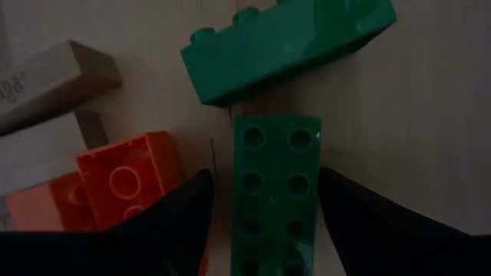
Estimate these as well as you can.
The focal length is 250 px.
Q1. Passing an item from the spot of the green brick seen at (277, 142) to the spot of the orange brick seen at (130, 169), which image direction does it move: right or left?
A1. Left

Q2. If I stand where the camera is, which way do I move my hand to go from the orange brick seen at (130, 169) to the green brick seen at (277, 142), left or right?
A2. Right

